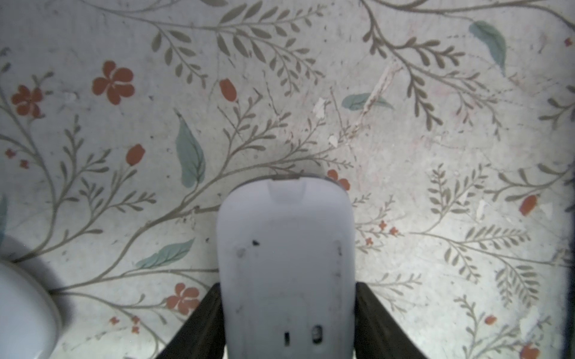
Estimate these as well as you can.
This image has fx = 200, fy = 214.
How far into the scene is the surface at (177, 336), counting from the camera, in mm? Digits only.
64
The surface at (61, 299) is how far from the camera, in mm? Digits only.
92
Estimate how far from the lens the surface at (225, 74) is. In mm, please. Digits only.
86
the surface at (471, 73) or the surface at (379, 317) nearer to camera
surface at (379, 317)
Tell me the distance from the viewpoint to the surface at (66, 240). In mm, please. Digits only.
89
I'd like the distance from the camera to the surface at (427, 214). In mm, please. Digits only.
98
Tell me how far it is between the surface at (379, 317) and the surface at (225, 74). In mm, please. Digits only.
107
